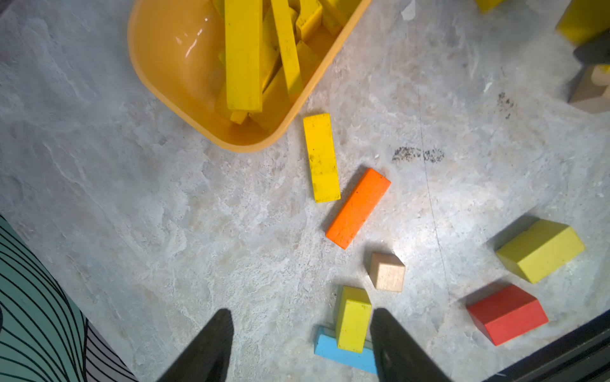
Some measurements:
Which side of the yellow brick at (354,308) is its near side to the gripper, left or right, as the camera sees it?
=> left
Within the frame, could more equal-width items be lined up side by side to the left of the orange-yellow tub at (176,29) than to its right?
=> no
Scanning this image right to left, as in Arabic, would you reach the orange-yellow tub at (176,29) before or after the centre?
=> after
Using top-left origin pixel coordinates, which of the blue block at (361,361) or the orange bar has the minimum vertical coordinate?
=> the orange bar
